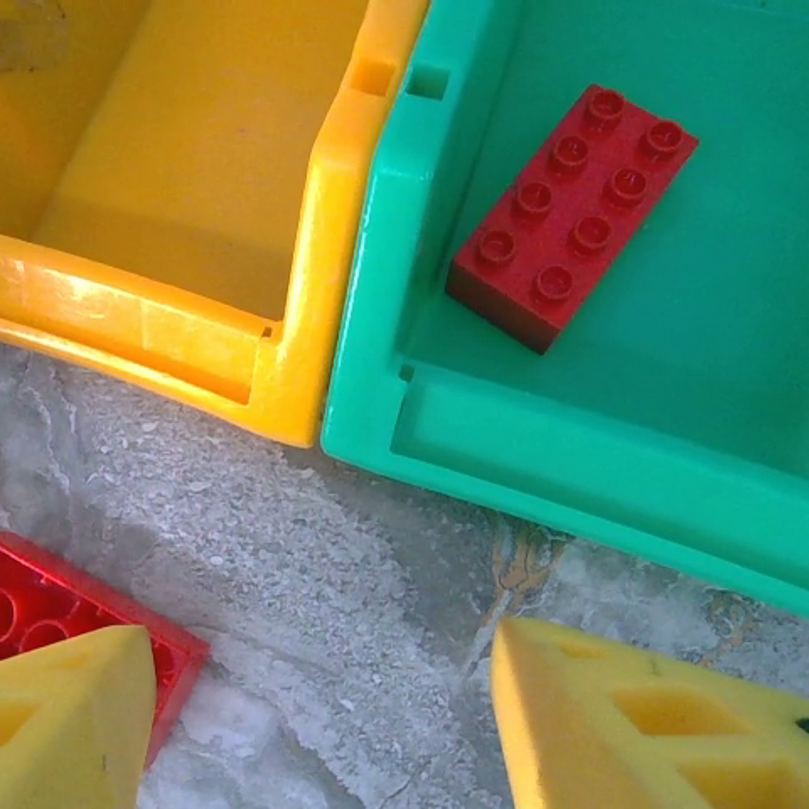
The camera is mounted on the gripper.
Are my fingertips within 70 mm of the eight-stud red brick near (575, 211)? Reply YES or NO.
NO.
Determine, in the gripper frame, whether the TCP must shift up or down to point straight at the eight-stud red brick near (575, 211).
Up.
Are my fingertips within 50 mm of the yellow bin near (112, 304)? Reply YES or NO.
NO.
